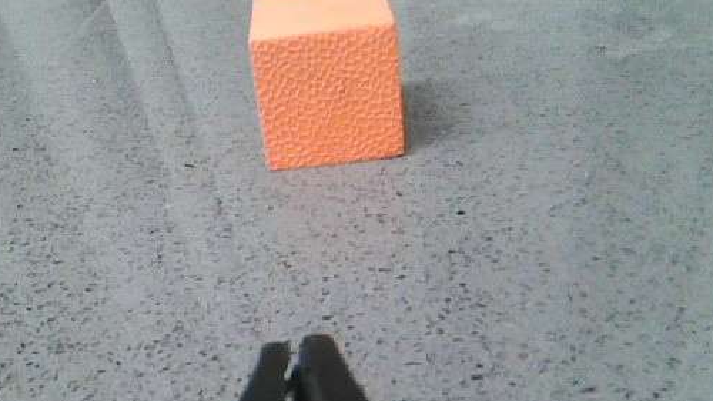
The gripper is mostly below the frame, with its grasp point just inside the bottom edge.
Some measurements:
Relative to the gripper's fingertips, the orange cube is positioned one centimetre to the right, one centimetre up and nineteen centimetres forward.
